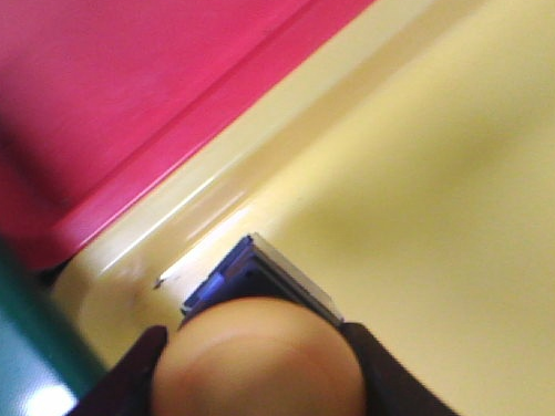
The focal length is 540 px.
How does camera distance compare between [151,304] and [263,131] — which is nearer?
[263,131]

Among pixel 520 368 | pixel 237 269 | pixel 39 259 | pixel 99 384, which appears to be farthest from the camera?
pixel 520 368

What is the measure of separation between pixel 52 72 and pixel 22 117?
0.024 m

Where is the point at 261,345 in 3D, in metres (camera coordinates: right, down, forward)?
(-0.003, 0.023, 0.089)

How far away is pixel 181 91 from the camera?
0.779ft

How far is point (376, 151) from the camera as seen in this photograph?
0.233 m

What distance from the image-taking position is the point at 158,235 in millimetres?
212

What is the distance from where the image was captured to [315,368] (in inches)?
3.50

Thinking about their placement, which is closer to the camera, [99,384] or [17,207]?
[99,384]

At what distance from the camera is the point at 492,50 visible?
0.231 metres

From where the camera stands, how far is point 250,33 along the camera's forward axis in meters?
0.236

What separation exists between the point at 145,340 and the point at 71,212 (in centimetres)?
12.1

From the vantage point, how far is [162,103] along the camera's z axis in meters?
0.238

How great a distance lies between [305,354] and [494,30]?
0.191m

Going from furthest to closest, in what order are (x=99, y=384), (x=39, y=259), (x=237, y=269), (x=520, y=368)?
(x=520, y=368)
(x=39, y=259)
(x=237, y=269)
(x=99, y=384)

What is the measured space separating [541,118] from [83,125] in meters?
0.193

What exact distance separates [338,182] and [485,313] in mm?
81

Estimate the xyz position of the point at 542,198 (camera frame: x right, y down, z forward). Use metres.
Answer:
(0.107, -0.004, 0.229)

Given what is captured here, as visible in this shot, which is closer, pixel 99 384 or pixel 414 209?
pixel 99 384

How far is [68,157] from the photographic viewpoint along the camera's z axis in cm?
23.9

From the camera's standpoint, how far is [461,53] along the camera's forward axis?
23.1cm

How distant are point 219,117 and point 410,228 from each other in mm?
92

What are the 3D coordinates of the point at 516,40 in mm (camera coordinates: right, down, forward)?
(97, -68, 230)
